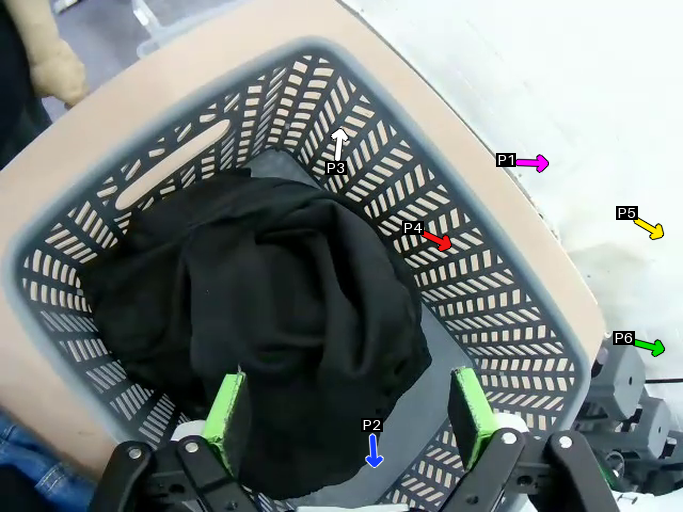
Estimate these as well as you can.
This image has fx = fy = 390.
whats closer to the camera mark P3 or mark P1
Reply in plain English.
Pretty sure it's mark P3.
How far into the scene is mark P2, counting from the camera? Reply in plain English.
Close to 28.9 cm.
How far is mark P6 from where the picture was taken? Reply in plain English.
I'd say 143.4 cm.
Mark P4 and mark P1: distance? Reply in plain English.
I get 140.0 cm.
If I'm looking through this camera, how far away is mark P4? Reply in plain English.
Estimated at 25.8 cm.
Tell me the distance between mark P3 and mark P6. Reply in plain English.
Approximately 208.5 cm.
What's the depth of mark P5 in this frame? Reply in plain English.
It's 113.8 cm away.
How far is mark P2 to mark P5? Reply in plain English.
About 151.1 cm.
